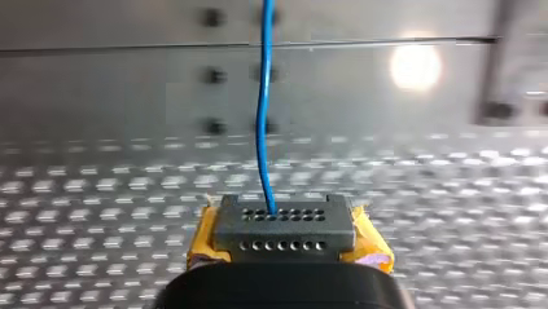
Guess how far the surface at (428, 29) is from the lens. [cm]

about 22.2cm

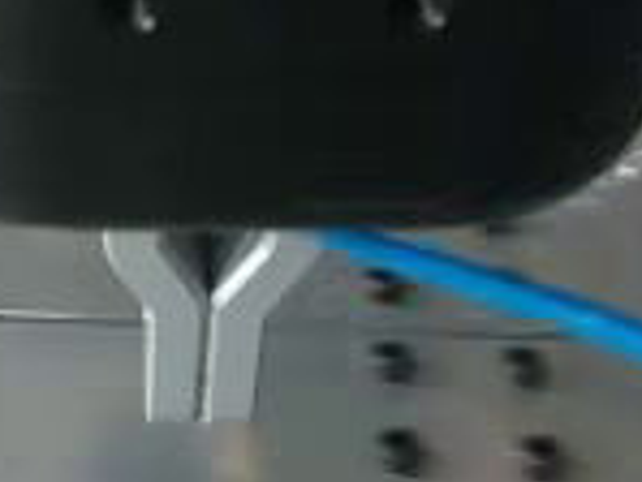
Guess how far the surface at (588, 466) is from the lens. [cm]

about 30.1cm

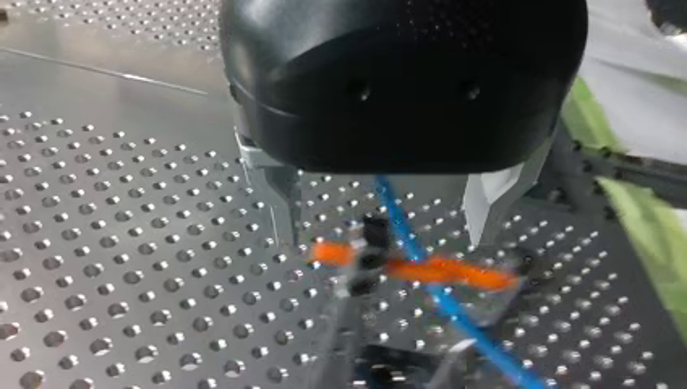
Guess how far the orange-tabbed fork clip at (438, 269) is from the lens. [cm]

about 8.1cm

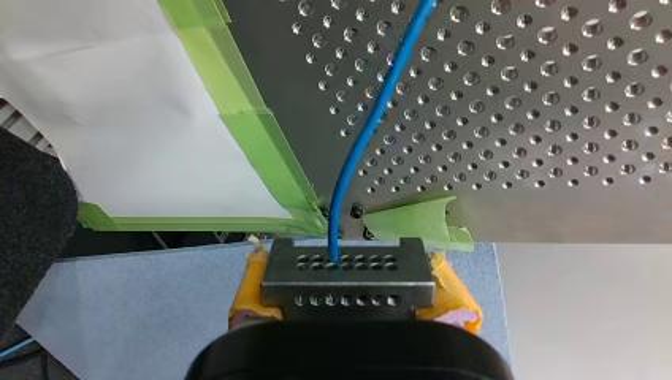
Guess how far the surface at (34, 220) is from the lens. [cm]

about 48.5cm

